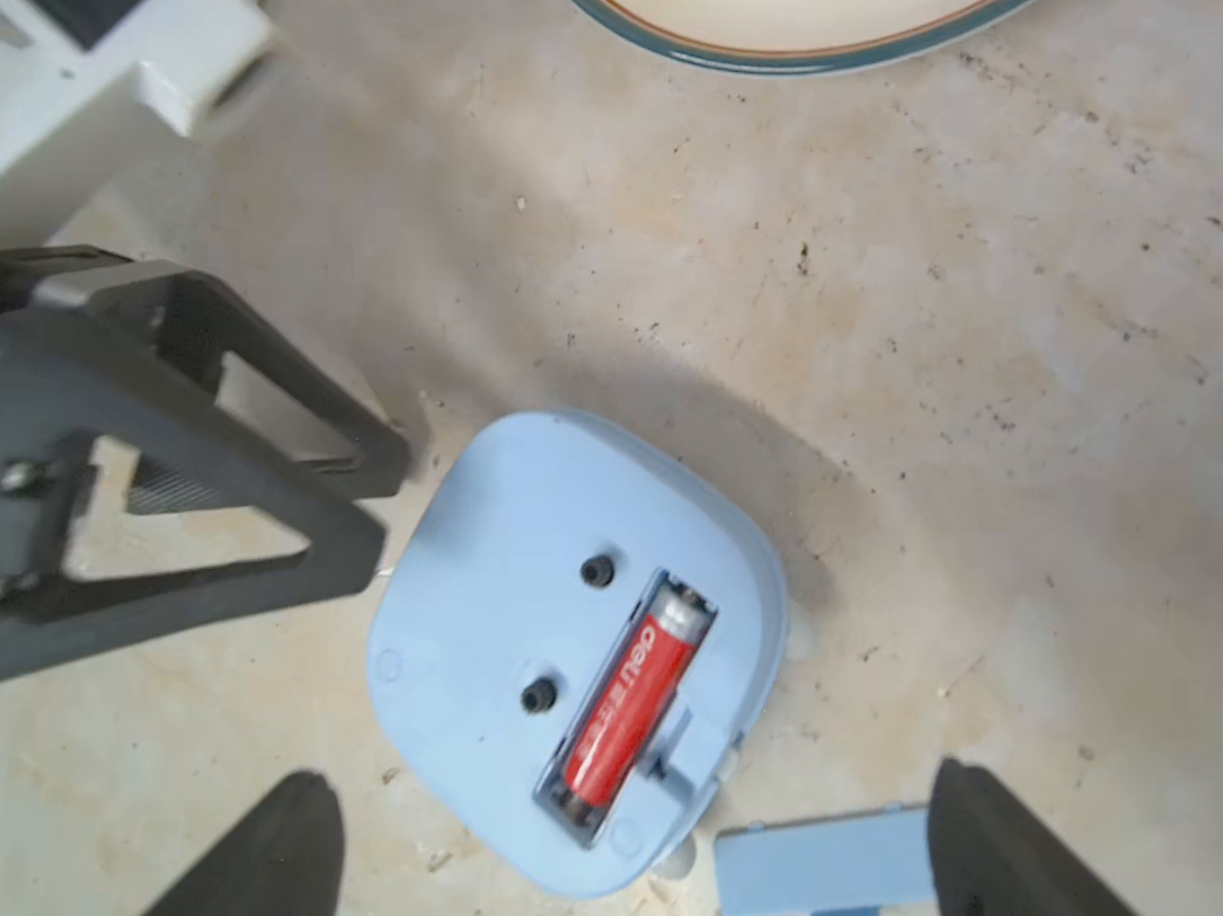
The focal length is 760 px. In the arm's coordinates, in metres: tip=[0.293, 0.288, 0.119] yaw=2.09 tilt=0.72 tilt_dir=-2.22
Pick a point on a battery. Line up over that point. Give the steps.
Battery: at (635, 704)
Where the gripper would land: (751, 671)
Error right in the image ≈ -0.026 m
Error up in the image ≈ -0.008 m
Image right, in the arm's axes = (cos(yaw), sin(yaw)) = (cos(2.09), sin(2.09)) = (-0.496, 0.868)
Image up, in the arm's axes = (-sin(yaw), cos(yaw)) = (-0.868, -0.496)
Move = error right × image right + error up × image up = -0.026 × (-0.496, 0.868) + (-0.008) × (-0.868, -0.496) = (0.020, -0.019) m
New position = tip + move = (0.293, 0.288) + (0.020, -0.019) = (0.313, 0.269) m
Distance to move = √(0.020² + (-0.019)²) = 0.028 m
Lined up to begin with (within 0.02 m)? 0.028 ≥ 0.02, so no
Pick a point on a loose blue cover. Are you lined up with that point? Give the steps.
Loose blue cover: at (826, 870)
Where the gripper would land: (751, 671)
Error right in the image ≈ 0.010 m
Error up in the image ≈ -0.048 m
Image right, in the arm's axes = (cos(yaw), sin(yaw)) = (cos(2.09), sin(2.09)) = (-0.496, 0.868)
Image up, in the arm's axes = (-sin(yaw), cos(yaw)) = (-0.868, -0.496)
Move = error right × image right + error up × image up = 0.010 × (-0.496, 0.868) + (-0.048) × (-0.868, -0.496) = (0.037, 0.032) m
New position = tip + move = (0.293, 0.288) + (0.037, 0.032) = (0.330, 0.320) m
Distance to move = √(0.037² + 0.032²) = 0.049 m
Lined up (within 0.02 m)? 0.049 ≥ 0.02, so no
